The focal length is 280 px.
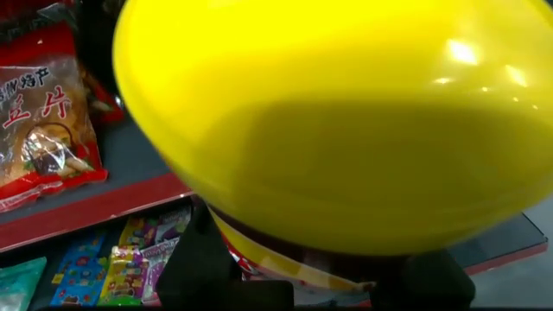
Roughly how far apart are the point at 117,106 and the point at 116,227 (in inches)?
18.54

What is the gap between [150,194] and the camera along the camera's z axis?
0.37 metres

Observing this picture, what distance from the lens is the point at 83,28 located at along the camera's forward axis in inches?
18.99

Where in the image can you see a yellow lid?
(337, 112)

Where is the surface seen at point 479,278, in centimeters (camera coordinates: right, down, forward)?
(72.3, 43.9, 101.1)

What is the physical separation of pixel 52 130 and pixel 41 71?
0.10 meters

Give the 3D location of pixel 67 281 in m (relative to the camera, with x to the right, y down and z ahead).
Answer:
(-0.540, 0.317, 0.708)

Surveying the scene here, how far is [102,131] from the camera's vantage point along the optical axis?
1.550ft

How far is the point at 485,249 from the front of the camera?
3.269 feet

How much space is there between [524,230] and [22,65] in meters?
1.47

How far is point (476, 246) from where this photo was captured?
1.00 meters

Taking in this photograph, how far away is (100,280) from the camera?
2.293 feet

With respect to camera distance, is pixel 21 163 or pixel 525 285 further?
pixel 525 285

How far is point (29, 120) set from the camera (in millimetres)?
381

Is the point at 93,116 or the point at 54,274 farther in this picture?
the point at 54,274

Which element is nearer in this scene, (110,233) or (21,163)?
(21,163)

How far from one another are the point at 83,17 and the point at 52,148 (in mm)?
251

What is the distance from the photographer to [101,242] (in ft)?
2.56
